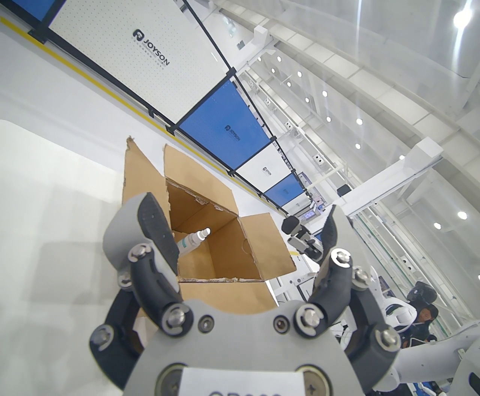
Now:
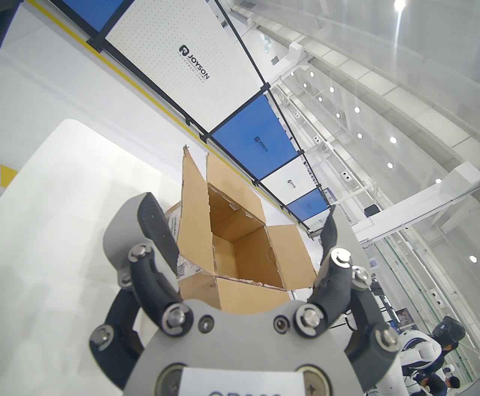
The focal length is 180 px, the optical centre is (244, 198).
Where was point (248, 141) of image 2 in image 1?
[219, 130]
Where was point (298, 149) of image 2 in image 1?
[271, 136]
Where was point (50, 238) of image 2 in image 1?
out of view
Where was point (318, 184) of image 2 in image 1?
[292, 169]
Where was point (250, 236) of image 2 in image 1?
[224, 230]
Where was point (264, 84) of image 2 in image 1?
[229, 69]
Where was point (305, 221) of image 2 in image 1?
[283, 206]
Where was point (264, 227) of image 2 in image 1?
[237, 219]
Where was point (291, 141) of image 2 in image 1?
[263, 128]
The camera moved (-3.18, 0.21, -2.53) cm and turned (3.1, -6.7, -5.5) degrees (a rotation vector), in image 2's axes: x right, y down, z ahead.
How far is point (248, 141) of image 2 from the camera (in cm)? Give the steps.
Match in image 1: (219, 130)
Lens distortion: small
With the camera's turn undone = (219, 130) rotated by (-3.1, 6.7, 5.5) degrees = (246, 140)
Disparity in x = 246 - 248 = -2 px, too small to triangulate
Depth by eye ≈ 289.4 cm
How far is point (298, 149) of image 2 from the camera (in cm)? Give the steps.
Match in image 1: (271, 136)
Lens distortion: small
With the camera's turn undone = (271, 136) rotated by (-3.1, 6.7, 5.5) degrees = (298, 149)
Disparity in x = 298 - 298 = 0 px, too small to triangulate
Depth by eye ≈ 328.4 cm
